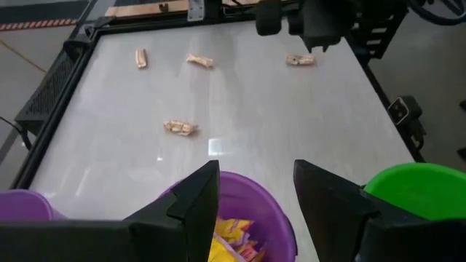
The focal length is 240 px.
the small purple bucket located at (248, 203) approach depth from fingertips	16 cm.
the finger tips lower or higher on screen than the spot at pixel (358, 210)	Higher.
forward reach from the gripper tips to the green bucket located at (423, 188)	15 cm.
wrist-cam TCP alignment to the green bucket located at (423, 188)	22 cm to the right; 10 cm down.
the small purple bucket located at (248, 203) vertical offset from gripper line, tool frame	13 cm down.
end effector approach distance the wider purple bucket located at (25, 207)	18 cm.
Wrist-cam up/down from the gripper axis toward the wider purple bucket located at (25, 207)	Down.
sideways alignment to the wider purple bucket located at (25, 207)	31 cm to the left.
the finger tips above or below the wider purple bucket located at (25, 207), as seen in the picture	Above.
